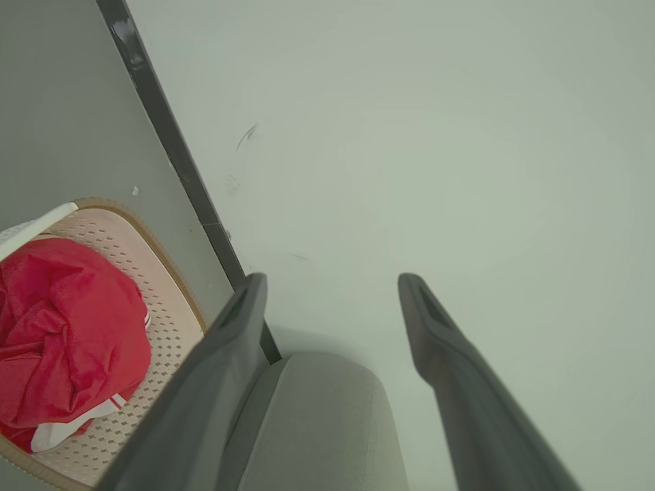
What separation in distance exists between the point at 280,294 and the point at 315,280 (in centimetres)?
10.1

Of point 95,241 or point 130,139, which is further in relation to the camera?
point 130,139

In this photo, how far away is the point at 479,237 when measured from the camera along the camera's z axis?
1.879ft

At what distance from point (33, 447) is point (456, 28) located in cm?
68.6

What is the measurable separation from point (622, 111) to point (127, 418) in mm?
752

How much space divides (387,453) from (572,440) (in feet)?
1.767

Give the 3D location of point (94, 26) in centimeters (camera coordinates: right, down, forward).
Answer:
(-34.9, -32.8, 49.1)

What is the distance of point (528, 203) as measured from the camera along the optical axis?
1.706ft

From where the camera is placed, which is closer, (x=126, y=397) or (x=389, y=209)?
(x=126, y=397)

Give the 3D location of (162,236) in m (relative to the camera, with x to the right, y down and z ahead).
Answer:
(-0.289, -0.016, 0.601)

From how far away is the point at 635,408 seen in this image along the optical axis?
69.9 cm

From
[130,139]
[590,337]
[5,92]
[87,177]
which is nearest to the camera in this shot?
[5,92]

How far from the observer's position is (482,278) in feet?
2.024

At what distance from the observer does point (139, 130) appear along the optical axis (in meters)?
0.565

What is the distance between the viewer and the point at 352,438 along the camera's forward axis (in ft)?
2.005

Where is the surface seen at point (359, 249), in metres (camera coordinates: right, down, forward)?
(0.062, 0.009, 0.648)

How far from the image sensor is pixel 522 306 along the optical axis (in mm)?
629

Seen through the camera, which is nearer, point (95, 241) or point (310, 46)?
point (95, 241)

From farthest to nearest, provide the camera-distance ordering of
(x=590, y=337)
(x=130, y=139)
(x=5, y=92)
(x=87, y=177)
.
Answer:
(x=590, y=337), (x=130, y=139), (x=87, y=177), (x=5, y=92)

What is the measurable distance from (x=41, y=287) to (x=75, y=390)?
110 millimetres

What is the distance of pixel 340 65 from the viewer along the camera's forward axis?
477 millimetres

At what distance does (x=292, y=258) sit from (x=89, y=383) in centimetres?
40.8

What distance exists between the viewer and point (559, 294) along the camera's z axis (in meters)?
0.593
